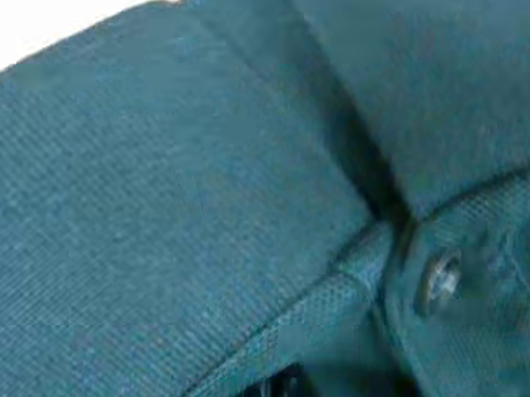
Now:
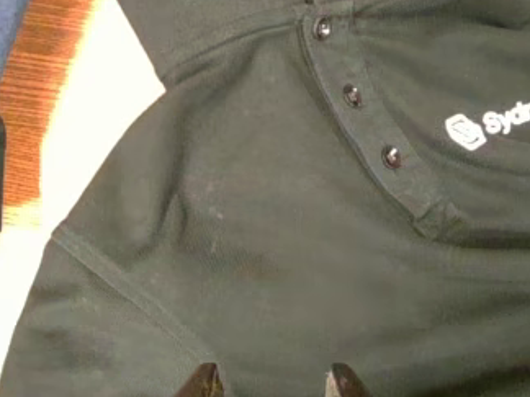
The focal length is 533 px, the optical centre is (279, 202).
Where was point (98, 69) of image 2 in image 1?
out of view
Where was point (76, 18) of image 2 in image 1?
out of view
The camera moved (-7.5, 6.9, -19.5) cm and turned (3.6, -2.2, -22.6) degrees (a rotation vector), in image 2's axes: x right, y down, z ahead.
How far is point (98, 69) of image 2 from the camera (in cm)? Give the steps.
In image 1: out of view, so can't triangulate
Depth: about 27.1 cm
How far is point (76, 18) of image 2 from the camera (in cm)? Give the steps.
In image 1: out of view, so can't triangulate
Depth: about 26.9 cm
